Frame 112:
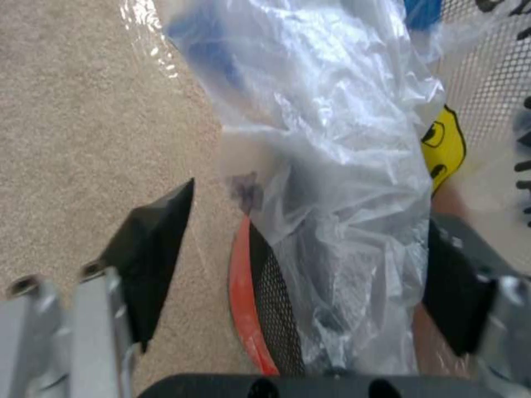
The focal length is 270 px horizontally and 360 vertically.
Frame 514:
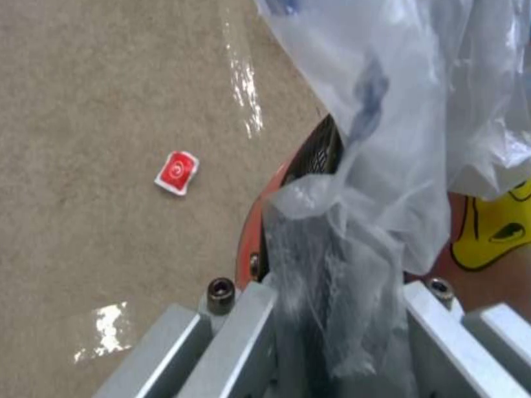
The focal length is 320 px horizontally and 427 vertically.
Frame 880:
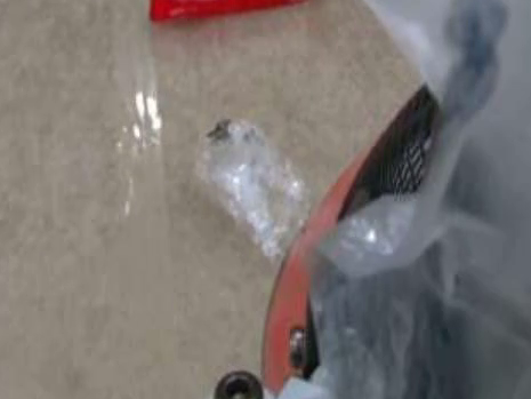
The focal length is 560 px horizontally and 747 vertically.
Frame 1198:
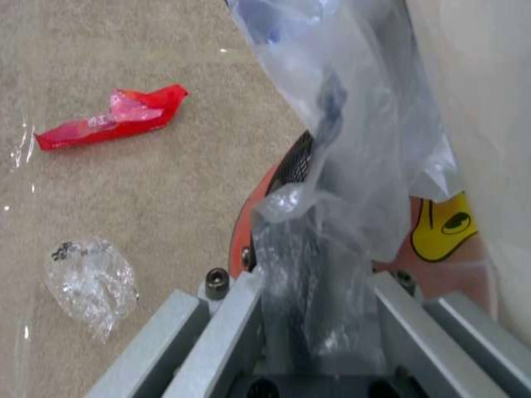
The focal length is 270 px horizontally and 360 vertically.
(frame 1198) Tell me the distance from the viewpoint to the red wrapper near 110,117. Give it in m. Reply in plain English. I'd say 0.457 meters.
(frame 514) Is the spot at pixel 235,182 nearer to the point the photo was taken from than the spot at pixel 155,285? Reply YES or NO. NO
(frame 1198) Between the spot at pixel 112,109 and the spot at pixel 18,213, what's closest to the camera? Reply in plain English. The spot at pixel 18,213, by the look of it.
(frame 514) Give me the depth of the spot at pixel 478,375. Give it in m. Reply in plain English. About 0.061 meters from the camera.
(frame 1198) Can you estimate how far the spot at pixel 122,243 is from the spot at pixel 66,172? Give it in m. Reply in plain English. Close to 0.127 meters.
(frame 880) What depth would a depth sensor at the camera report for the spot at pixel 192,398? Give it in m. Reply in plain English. The depth is 0.487 meters.
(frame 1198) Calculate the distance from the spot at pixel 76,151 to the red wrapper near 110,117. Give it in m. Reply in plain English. My estimate is 0.067 meters.
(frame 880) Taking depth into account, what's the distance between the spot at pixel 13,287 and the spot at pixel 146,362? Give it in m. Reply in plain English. Around 0.122 meters, point to point.
